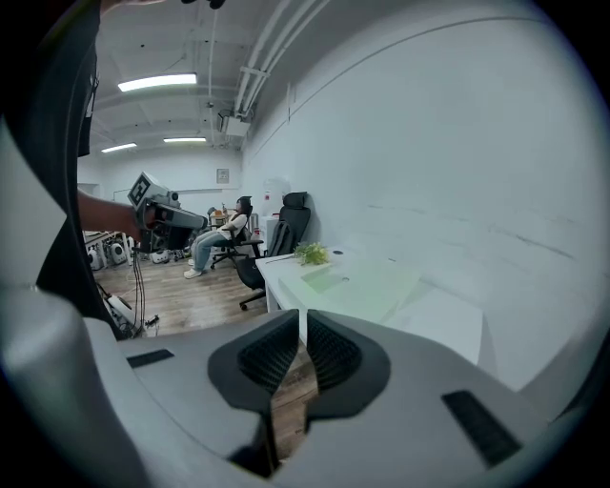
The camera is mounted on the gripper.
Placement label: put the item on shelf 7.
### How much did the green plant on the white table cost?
The photo can't tell us how much the plant cost.

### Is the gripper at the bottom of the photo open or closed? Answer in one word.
Open

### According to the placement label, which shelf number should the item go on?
The item should go on shelf 7.

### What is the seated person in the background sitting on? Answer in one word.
Chair

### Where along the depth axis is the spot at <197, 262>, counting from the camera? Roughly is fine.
approx. 1.7 m

